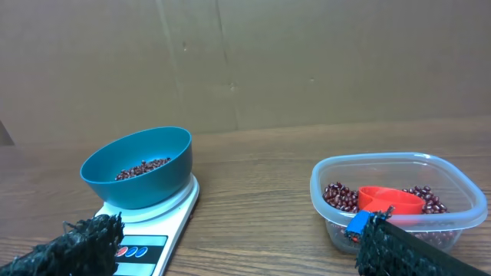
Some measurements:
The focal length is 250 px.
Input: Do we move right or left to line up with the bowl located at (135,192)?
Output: left
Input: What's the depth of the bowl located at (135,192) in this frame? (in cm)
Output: 32.8
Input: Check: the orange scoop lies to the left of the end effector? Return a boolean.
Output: false
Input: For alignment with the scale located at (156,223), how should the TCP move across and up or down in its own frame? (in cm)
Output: 12.3 left / 18.2 down
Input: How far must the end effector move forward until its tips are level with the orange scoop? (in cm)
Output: 15.1
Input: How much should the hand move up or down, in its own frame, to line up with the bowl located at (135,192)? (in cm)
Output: 13.2 down
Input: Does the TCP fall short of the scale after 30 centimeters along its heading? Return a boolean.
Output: false
